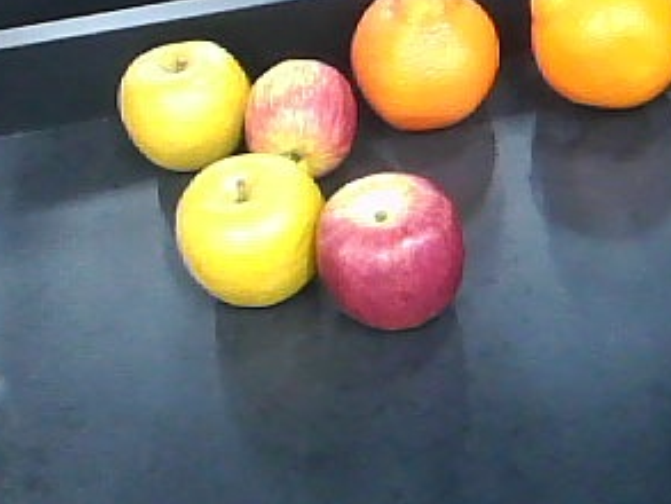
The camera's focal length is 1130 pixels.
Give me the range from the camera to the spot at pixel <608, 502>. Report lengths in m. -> 0.506
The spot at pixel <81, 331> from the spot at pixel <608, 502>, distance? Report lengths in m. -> 0.295
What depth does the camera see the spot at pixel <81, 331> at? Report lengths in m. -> 0.633
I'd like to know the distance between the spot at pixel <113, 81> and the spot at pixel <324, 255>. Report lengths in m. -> 0.256
